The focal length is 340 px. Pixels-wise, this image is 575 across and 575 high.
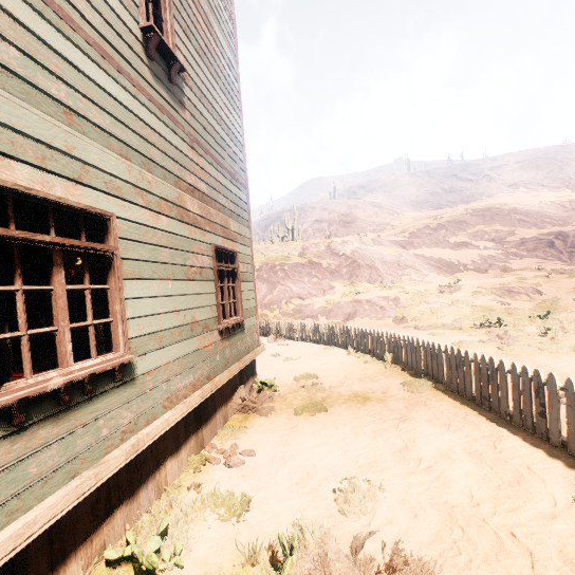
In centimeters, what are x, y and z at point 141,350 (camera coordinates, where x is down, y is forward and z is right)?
(71, 369, -165)

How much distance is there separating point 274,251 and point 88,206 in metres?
33.6

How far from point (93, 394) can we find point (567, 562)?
431cm

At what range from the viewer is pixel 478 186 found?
2838 inches

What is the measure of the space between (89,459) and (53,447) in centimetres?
43

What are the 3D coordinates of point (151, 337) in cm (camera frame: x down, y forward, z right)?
(60, 393, -162)

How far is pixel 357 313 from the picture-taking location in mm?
22184

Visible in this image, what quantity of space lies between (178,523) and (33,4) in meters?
4.87

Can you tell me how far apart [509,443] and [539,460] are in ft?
1.59

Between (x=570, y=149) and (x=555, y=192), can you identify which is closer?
(x=555, y=192)

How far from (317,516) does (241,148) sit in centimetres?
777

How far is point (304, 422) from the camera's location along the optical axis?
6112mm

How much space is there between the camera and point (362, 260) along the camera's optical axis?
3211 centimetres

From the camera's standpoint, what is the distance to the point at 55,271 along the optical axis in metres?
2.72

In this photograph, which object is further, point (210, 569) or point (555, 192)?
point (555, 192)

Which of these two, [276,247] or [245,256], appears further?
[276,247]

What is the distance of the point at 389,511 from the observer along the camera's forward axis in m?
3.54

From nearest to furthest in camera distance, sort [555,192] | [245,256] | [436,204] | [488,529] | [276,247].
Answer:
[488,529], [245,256], [276,247], [555,192], [436,204]

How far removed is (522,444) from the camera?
190 inches

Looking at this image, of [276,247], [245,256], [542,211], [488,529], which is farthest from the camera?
[542,211]

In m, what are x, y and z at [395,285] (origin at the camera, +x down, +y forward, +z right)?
(-0.06, 25.81, 8.07)

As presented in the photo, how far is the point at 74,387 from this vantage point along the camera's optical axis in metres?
2.75

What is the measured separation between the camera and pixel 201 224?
564 centimetres
